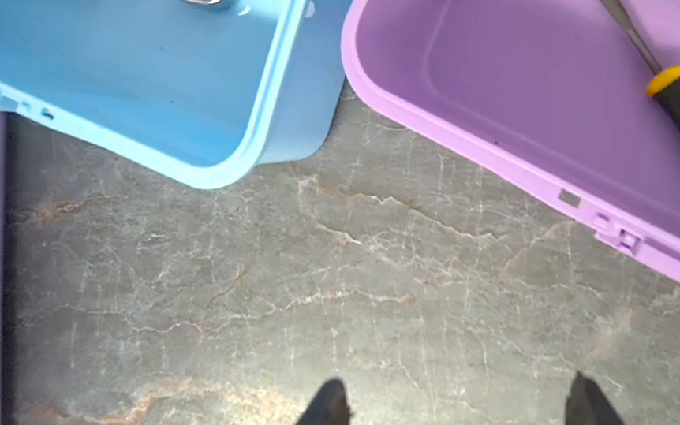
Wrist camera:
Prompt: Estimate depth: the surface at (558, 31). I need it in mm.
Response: ~218 mm

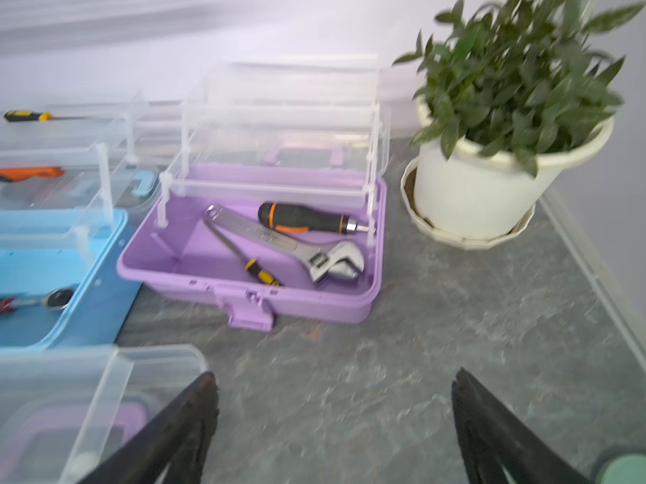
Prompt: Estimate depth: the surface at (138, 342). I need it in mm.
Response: ~316 mm

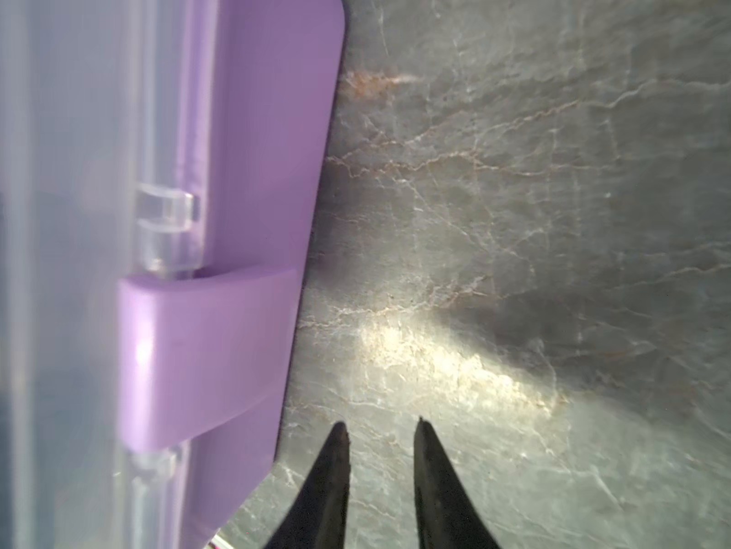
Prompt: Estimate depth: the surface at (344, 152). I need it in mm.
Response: ~140 mm

